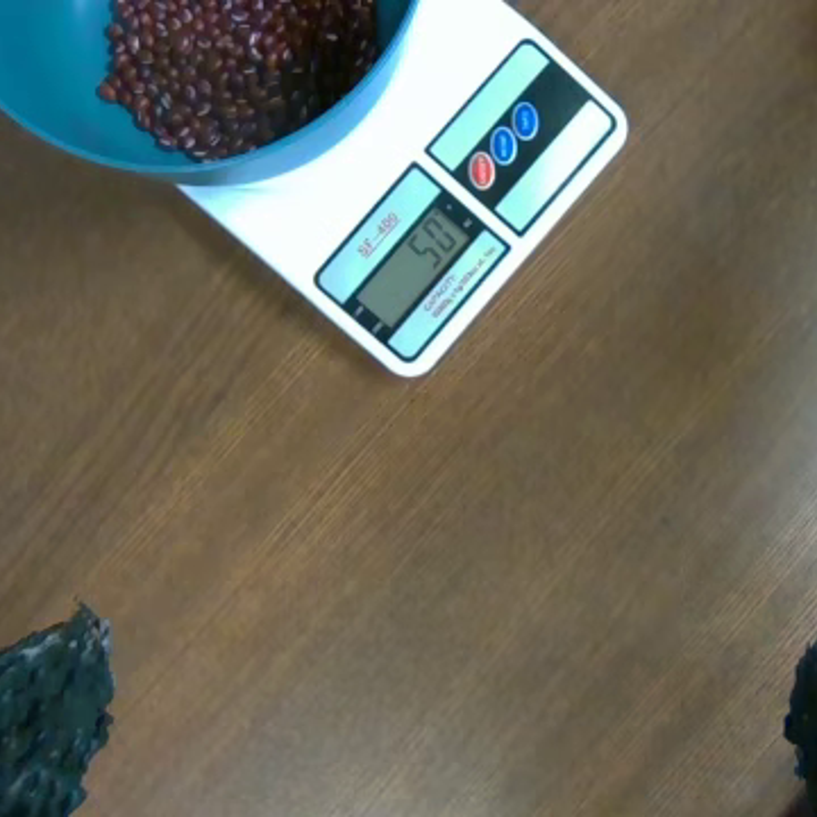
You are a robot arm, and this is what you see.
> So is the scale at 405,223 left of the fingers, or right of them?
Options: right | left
left
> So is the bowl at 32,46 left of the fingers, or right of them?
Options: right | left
left
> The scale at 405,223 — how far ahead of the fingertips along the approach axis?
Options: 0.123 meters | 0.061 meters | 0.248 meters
0.248 meters
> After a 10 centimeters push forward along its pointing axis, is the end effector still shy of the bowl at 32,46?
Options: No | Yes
Yes
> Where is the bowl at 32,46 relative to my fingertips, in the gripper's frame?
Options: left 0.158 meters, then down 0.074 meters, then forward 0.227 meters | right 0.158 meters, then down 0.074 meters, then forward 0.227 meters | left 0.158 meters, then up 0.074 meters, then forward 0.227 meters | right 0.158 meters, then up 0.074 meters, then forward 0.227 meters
left 0.158 meters, then up 0.074 meters, then forward 0.227 meters
